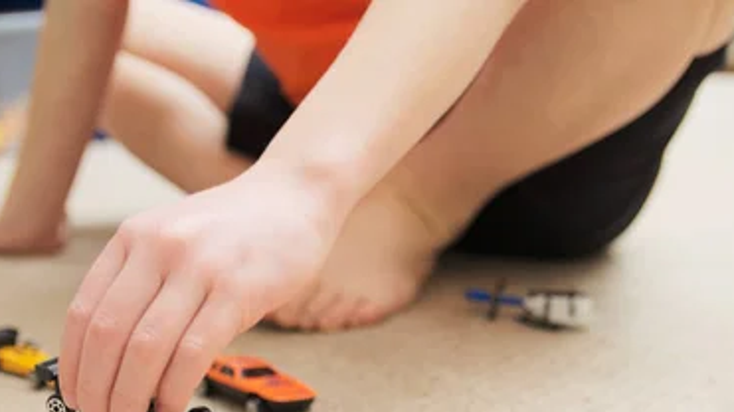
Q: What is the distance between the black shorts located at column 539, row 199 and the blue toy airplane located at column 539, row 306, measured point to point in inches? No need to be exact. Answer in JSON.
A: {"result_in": 4}
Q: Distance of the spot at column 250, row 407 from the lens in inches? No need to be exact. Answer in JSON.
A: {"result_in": 37}
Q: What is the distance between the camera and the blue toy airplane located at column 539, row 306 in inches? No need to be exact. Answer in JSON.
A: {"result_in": 42}
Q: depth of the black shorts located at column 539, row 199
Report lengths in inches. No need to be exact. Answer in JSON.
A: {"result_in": 45}
